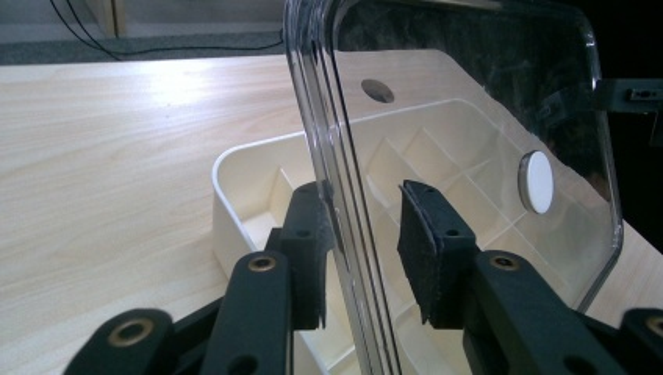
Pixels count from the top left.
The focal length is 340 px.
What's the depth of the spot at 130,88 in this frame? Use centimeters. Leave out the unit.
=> 30.6
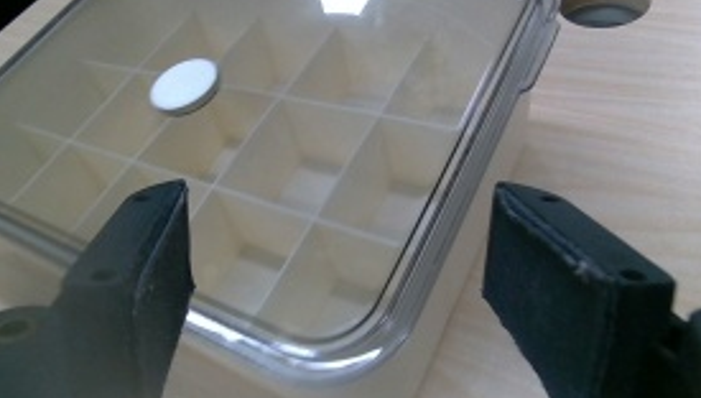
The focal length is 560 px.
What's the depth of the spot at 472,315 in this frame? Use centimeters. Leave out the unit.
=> 24.6
